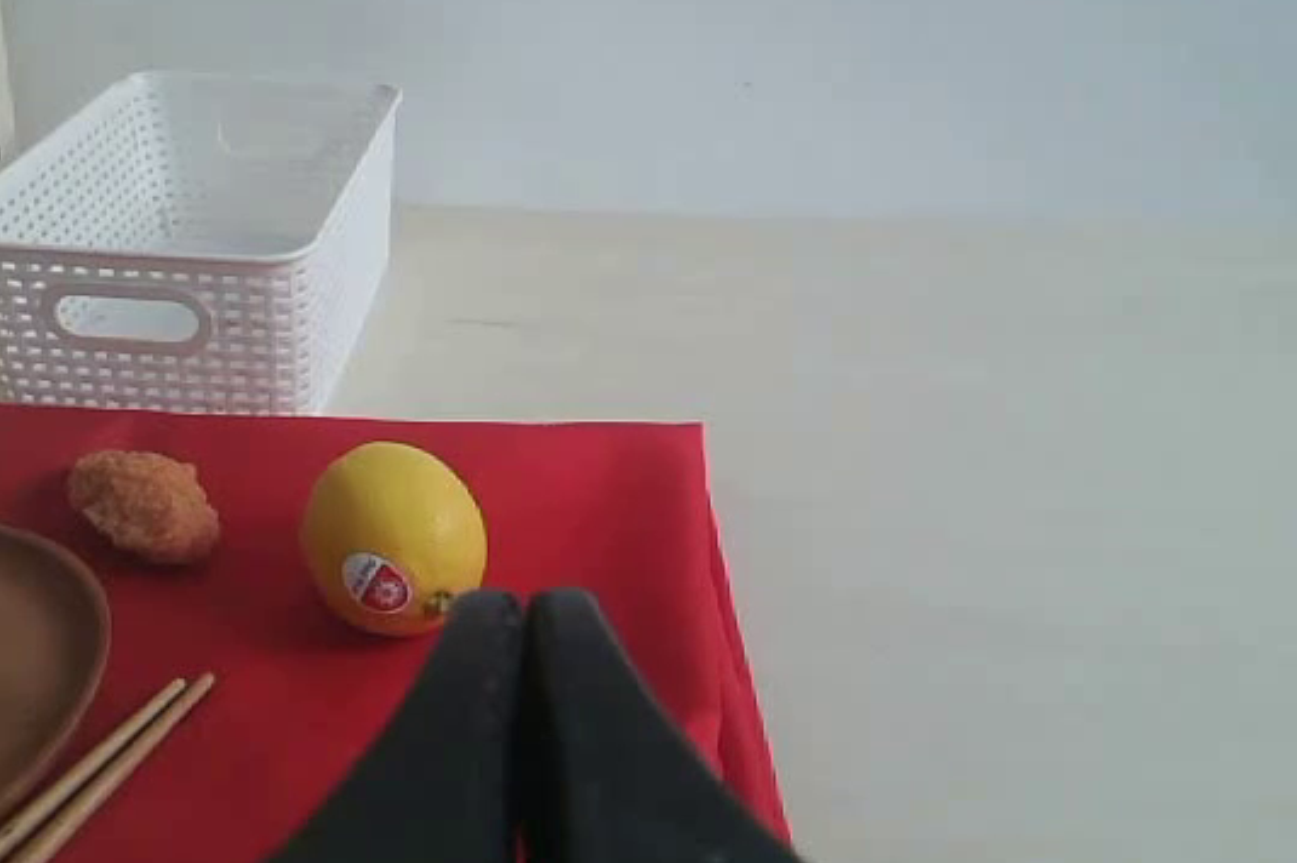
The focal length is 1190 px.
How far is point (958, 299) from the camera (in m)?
0.610
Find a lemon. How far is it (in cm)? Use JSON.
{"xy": [391, 539], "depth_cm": 36.3}
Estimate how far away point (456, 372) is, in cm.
54.0
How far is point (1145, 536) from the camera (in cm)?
44.7
